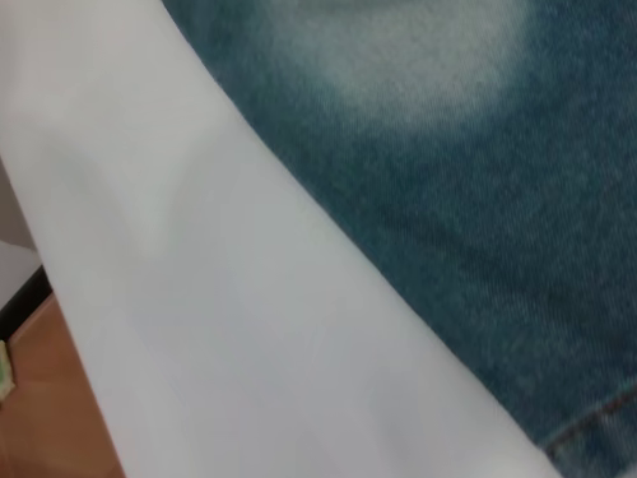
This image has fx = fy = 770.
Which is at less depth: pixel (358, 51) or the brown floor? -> pixel (358, 51)
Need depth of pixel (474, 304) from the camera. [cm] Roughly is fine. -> 24
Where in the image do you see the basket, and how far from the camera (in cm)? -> can't see any basket
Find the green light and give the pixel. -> not in frame
